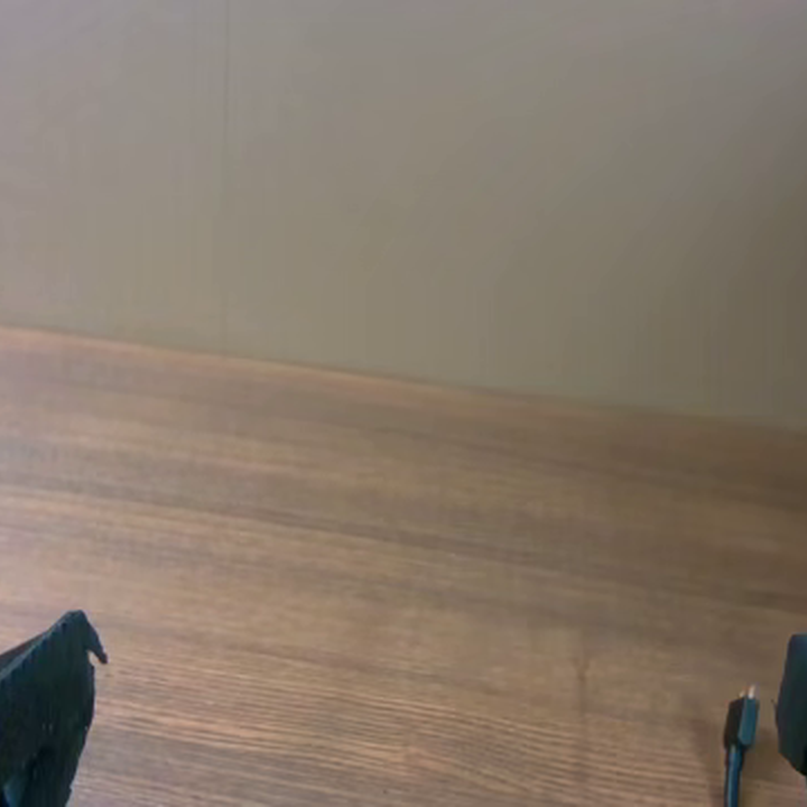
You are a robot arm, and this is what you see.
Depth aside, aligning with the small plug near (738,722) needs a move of 12.4 centimetres to the right and 18.5 centimetres down.
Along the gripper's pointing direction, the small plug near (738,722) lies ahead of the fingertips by 15.5 centimetres.
